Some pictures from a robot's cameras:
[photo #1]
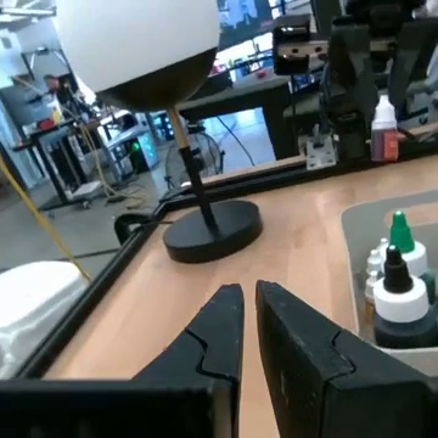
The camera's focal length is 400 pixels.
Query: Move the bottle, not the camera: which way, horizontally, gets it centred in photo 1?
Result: Left
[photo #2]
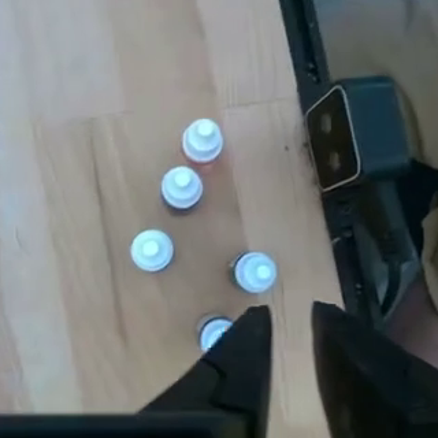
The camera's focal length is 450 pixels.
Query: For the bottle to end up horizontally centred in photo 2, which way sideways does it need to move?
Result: Right
